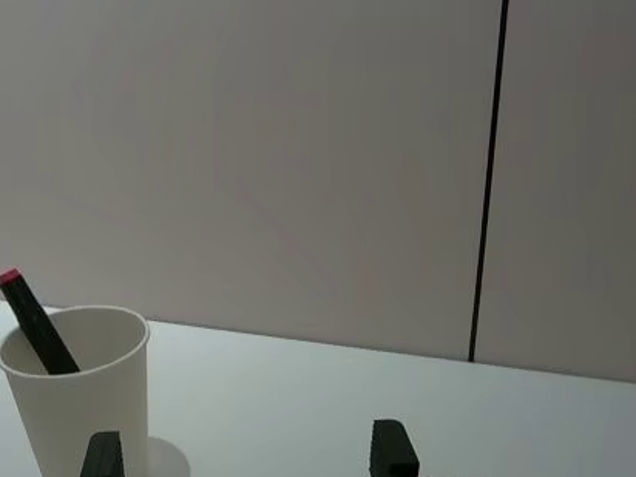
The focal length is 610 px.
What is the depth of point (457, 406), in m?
0.467
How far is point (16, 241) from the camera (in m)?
0.659
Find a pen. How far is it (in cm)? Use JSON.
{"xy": [36, 321], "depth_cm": 37.2}
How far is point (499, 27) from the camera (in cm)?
42.1
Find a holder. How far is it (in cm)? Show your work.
Position in the image: (77, 397)
Edge pixels: (19, 414), (147, 414)
Span in pixels = 147 - 19 = 128 px
Physical span: about 7.3 cm
Depth = focal length * physical span / span in pixels = 610 * 7.3 / 128 = 34.8 cm
